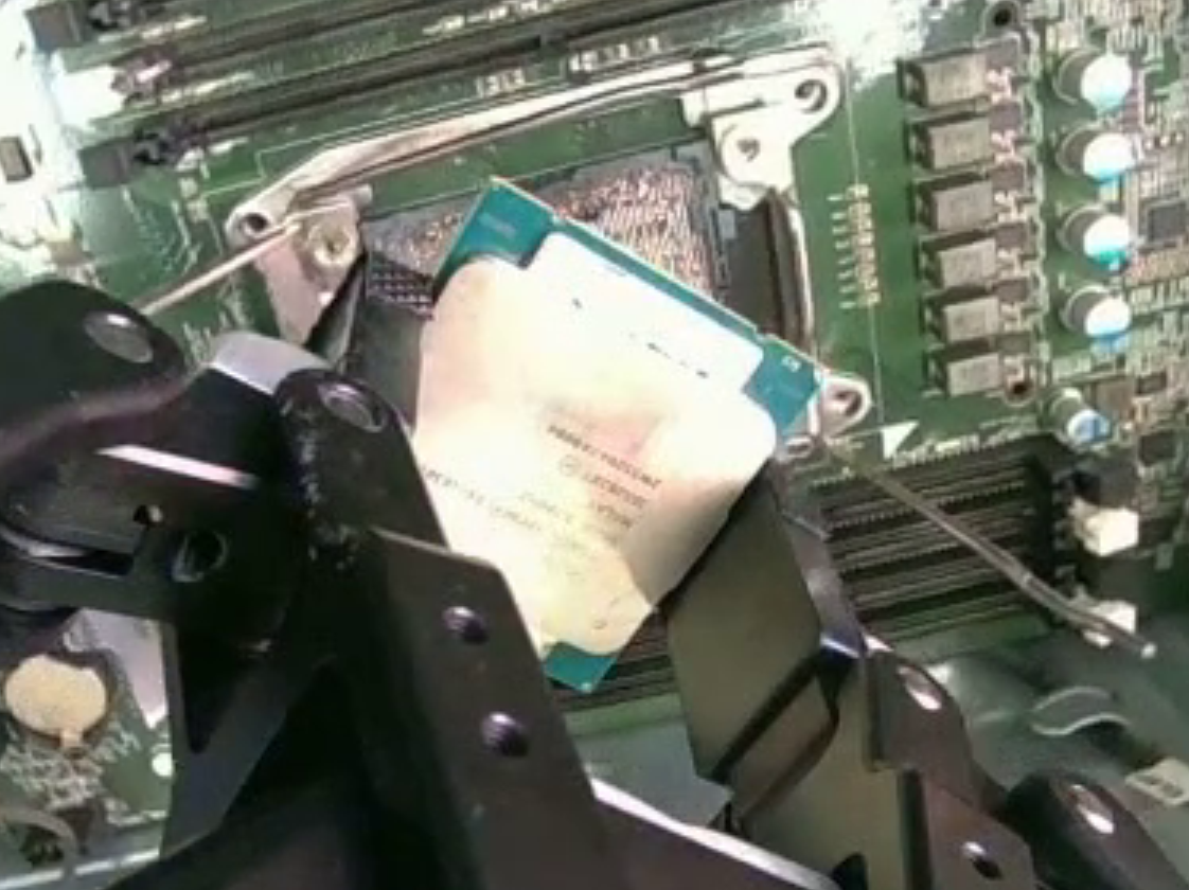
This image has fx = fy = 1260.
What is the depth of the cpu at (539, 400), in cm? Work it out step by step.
Real size ≈ 4.4 cm
Edges: (430, 309), (708, 541)
Size in the image = sqrt((708 - 430)^2 + (541 - 309)^2) = 362 px
Depth = focal length * real size / size in the image = 1260 * 4.4 / 362 = 15.3 cm
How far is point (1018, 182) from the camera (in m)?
0.21
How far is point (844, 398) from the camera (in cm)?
23.0
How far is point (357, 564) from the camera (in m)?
0.09
